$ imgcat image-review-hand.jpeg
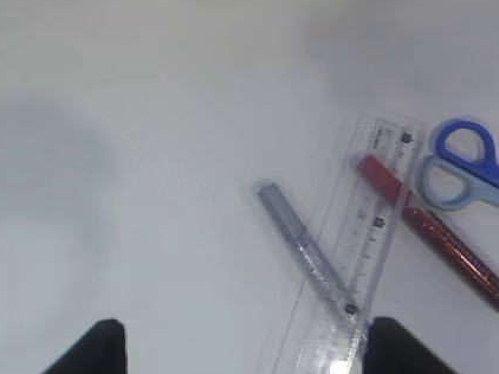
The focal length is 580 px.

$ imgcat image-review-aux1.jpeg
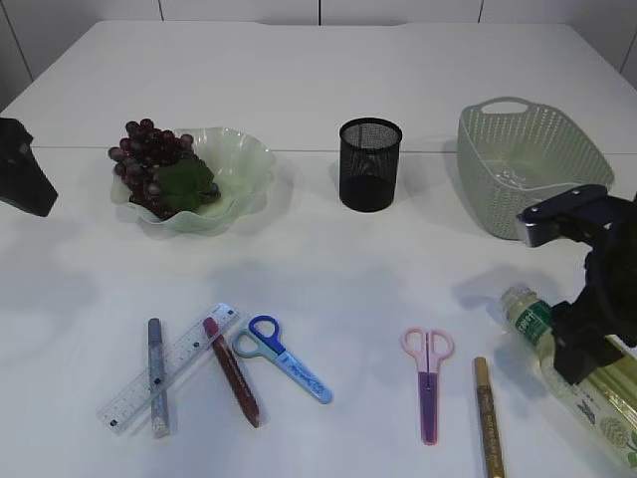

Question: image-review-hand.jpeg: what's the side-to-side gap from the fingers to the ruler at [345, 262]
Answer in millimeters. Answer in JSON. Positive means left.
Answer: {"left_mm": -59}

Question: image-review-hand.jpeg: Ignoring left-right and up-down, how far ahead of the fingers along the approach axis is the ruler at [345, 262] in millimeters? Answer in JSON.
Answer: {"result_mm": 194}

